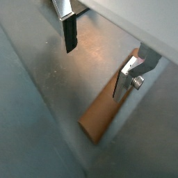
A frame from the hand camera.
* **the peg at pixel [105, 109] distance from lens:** 15 cm.
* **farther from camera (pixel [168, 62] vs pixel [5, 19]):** Pixel [5, 19].
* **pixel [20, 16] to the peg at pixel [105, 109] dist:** 27 cm.
